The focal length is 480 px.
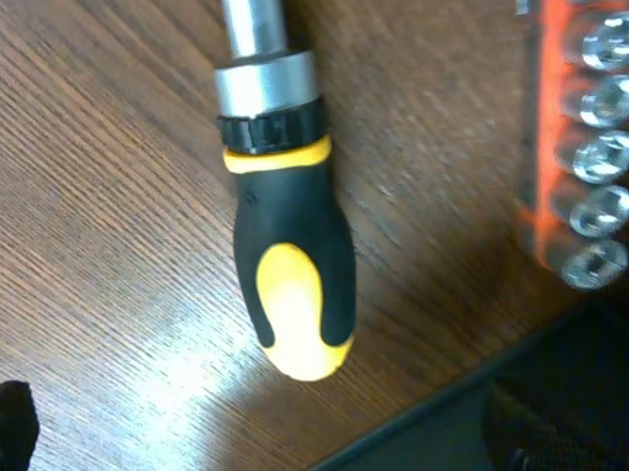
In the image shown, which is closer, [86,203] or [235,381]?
[86,203]

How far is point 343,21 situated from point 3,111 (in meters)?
0.086

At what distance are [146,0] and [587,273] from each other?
0.129 meters

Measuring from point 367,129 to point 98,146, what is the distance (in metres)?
0.070

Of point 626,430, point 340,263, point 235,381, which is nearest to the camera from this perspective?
point 340,263

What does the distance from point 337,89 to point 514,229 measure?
7.0 centimetres

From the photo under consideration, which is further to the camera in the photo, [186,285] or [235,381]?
[235,381]

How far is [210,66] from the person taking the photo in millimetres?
113

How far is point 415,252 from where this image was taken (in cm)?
14.8

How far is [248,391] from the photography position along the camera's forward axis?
0.165 metres

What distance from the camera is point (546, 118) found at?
122 mm

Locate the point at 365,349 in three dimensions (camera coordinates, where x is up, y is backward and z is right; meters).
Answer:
(-0.039, -0.163, 0.017)

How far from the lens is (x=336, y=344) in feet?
0.401

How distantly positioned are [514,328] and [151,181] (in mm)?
129

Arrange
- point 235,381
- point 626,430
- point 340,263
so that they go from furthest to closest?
point 235,381 → point 626,430 → point 340,263

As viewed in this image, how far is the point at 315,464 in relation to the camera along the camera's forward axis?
7.44 inches

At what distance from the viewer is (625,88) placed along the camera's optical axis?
110 millimetres

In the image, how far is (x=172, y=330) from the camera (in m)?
0.148

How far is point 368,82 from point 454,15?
0.081 ft

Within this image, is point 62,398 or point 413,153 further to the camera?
point 62,398

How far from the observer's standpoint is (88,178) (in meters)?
0.120

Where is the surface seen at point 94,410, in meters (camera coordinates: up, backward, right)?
(-0.062, -0.159, -0.078)

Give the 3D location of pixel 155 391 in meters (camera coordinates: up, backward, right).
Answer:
(-0.054, -0.159, -0.055)
